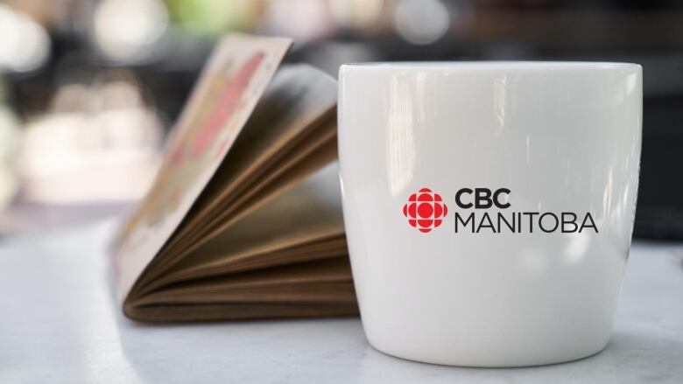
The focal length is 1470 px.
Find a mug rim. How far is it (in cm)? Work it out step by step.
Position in the image: (489, 66)
Opposite edges: (340, 68), (639, 66)
Apparent size = √((639 − 340)² + (68 − 66)²) = 299 px
Physical size ≈ 9.0 cm
Depth = focal length × physical size ÷ apparent size = 1470 × 9.0 ÷ 299 = 44.2 cm
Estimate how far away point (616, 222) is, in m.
0.44
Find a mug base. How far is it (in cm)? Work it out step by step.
Position in the image: (492, 360)
Opposite edges: (375, 348), (606, 346)
Apparent size = √((606 − 375)² + (348 − 346)²) = 231 px
Physical size ≈ 7.0 cm
Depth = focal length × physical size ÷ apparent size = 1470 × 7.0 ÷ 231 = 44.5 cm
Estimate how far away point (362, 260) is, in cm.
45.9
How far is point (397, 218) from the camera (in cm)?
44.0
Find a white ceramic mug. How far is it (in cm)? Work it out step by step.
Position in the image: (490, 206)
Opposite edges: (467, 364), (509, 62)
Apparent size = √((509 − 467)² + (364 − 62)²) = 305 px
Physical size ≈ 9.0 cm
Depth = focal length × physical size ÷ apparent size = 1470 × 9.0 ÷ 305 = 43.4 cm
